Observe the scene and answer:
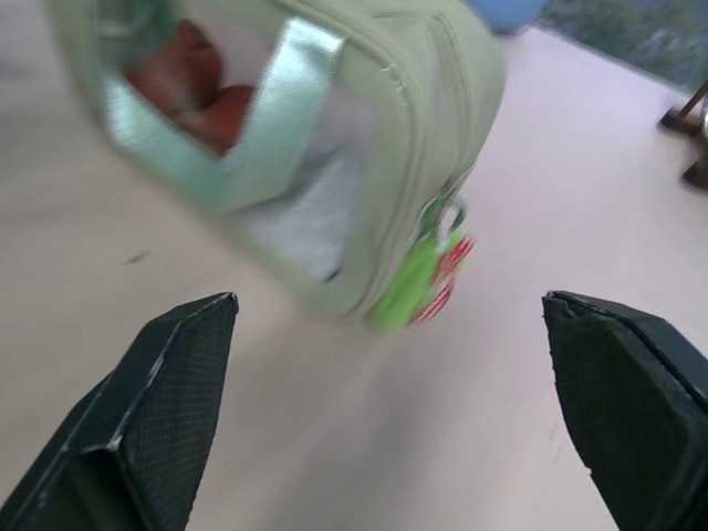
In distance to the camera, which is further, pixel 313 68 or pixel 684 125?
pixel 684 125

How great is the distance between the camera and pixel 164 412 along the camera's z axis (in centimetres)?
6.5

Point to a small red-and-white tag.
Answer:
[445,271]

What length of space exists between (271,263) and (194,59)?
129mm

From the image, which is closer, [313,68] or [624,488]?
[624,488]

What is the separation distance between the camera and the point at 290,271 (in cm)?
24.9

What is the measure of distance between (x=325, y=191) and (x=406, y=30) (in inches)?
3.40

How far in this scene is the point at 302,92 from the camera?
177mm

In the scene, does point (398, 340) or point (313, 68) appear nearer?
point (313, 68)

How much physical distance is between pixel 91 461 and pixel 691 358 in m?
0.086

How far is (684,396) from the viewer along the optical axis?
0.060 m

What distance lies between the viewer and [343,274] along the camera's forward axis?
222 mm

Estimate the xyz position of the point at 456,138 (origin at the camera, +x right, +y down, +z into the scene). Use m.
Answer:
(0.050, -0.058, 0.199)

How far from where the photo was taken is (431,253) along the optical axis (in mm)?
228

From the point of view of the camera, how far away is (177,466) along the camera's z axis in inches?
2.67

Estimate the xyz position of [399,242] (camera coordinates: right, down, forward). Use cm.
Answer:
(2.4, -1.0, 20.2)

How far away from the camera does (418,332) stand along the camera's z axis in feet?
0.808

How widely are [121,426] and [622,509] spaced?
0.257 feet
